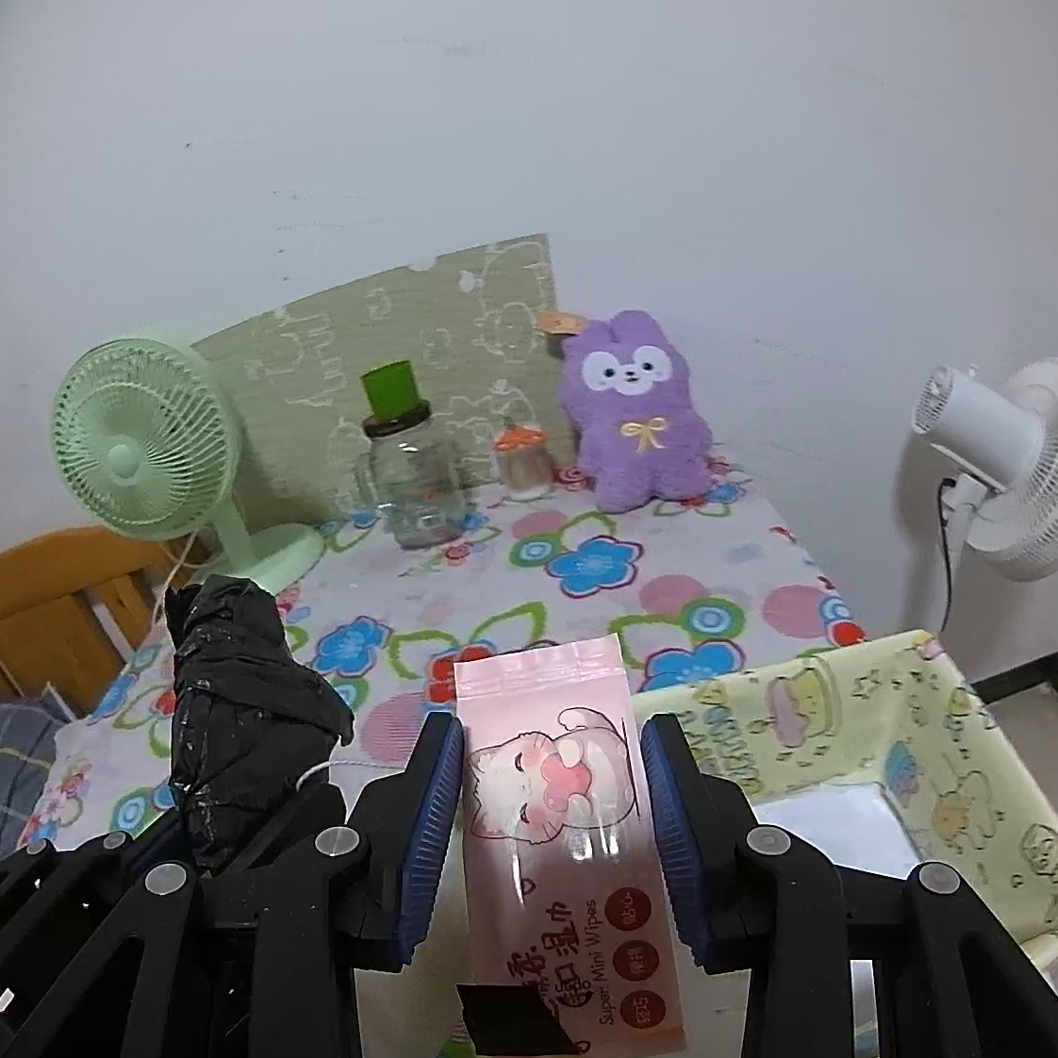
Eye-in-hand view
Moving the pink wipes pack at column 568, row 905 toward the purple plush bunny at column 626, row 387: up or down, as seen in the picture?
up
Is the purple plush bunny at column 626, row 387 too wide for the jaws at an opening of 220 mm?
no
From the camera's view, to reach the white fan at column 1039, row 450, which way must the pink wipes pack at column 568, row 905 travel horizontally?
right
Which vertical direction in the frame gets the pink wipes pack at column 568, row 905 over to the white fan at column 1039, row 450?
up
in the image, relative to the white fan at column 1039, row 450, is the purple plush bunny at column 626, row 387 left or right?
left
relative to the camera, is the purple plush bunny at column 626, row 387 farther or closer than the pink wipes pack at column 568, row 905?
farther
Which way, closer to the camera or farther from it, must the pink wipes pack at column 568, row 905 be carried to arrive at the white fan at column 1039, row 450?
farther
